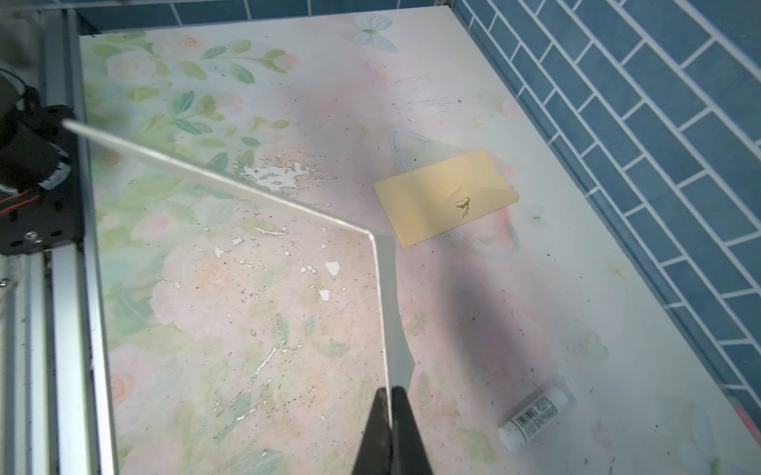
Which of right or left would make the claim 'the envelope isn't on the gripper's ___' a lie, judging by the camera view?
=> right
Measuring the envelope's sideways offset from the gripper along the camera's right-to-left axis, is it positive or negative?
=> negative
